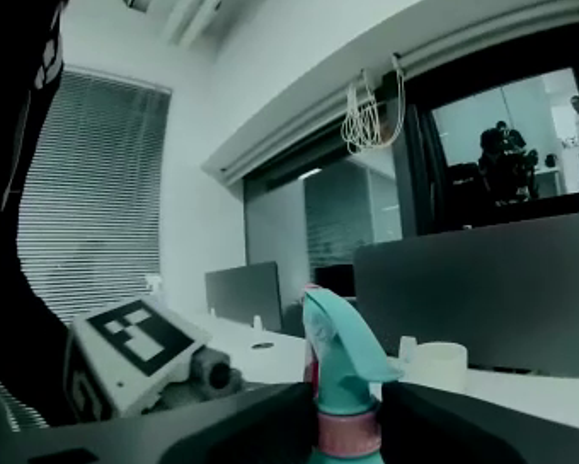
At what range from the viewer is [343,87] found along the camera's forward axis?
3.364 feet

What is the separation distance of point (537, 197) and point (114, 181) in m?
2.182

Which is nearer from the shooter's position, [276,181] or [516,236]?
[516,236]

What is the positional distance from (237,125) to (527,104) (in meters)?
1.381

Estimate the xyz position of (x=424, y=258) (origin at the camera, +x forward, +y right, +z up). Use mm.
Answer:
(420, 241, -45)

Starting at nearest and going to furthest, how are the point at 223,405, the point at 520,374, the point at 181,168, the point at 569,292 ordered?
the point at 223,405
the point at 569,292
the point at 520,374
the point at 181,168

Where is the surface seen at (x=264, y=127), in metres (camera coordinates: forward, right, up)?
(1.380, -0.143, 0.561)

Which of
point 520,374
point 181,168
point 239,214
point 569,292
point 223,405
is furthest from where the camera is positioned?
point 239,214

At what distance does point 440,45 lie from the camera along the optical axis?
0.697 m

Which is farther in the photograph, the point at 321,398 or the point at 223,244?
the point at 223,244

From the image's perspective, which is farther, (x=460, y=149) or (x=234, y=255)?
(x=234, y=255)

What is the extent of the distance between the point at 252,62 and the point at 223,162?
67.1cm

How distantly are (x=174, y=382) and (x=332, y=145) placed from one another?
1.505 meters

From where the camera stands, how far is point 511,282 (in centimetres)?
29.3

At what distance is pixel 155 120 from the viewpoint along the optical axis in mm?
1727

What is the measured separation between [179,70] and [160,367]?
89.38 inches

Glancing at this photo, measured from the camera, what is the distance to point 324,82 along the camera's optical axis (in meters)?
1.026

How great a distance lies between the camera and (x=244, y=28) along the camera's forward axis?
5.277 feet

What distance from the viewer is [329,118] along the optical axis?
1.122 meters

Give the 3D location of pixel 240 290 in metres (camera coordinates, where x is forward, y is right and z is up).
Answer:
(1.080, -0.207, -0.242)

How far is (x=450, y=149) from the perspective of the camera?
949 mm

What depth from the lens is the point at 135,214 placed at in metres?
1.599

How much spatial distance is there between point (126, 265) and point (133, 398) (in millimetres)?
1705
